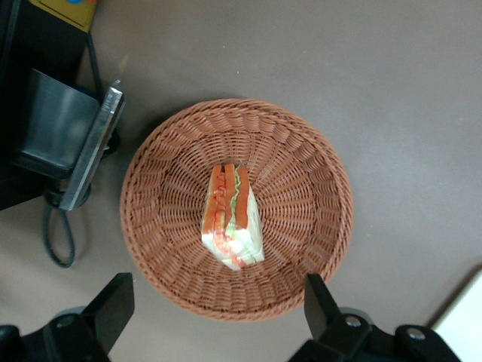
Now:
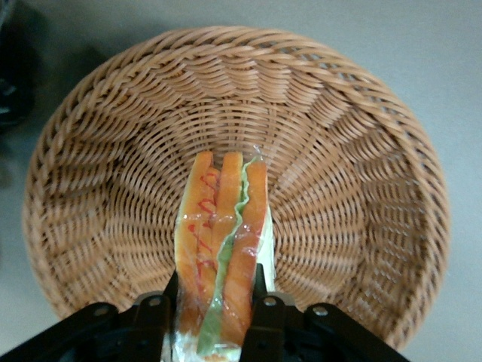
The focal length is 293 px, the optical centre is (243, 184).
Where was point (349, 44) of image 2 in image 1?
[292, 97]
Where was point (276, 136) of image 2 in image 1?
[255, 150]
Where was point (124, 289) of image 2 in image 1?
[172, 252]
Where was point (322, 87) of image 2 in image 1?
[275, 123]
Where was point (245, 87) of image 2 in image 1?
[237, 125]
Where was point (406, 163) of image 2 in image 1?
[322, 157]
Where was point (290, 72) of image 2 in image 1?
[258, 117]
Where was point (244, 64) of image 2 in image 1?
[235, 115]
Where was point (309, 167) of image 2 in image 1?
[276, 165]
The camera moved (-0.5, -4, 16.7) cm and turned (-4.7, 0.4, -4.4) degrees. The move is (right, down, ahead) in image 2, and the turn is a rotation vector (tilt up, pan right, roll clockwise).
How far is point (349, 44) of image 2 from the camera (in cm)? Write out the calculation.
In image 1: (292, 97)
Lens distortion: small
Corrected for the turn = (292, 97) rotated by (4.7, -0.4, 4.4) degrees = (299, 74)
Shift in x = 299 − 349 = -50 px
Pixels from centre = 299 − 243 = 56 px
Depth = (focal length × move right − pixels from centre × move ahead) ÷ shift = (293 × (-0.5) − 56 × 16.7) ÷ (-50) = (-146.5 − 935.2) ÷ (-50) = -1081.7 ÷ (-50) = 21.6 cm
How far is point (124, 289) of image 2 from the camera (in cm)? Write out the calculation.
In image 1: (172, 252)
Lens distortion: small
Corrected for the turn = (172, 252) rotated by (4.7, -0.4, 4.4) degrees = (167, 222)
Shift in y = 222 − 289 = -67 px
Pixels from centre = 222 − 184 = 38 px
Depth = (focal length × move down − pixels from centre × move ahead) ÷ shift = (293 × (-4) − 38 × 16.7) ÷ (-67) = (-1172 − 634.6) ÷ (-67) = -1806.6 ÷ (-67) = 27.0 cm
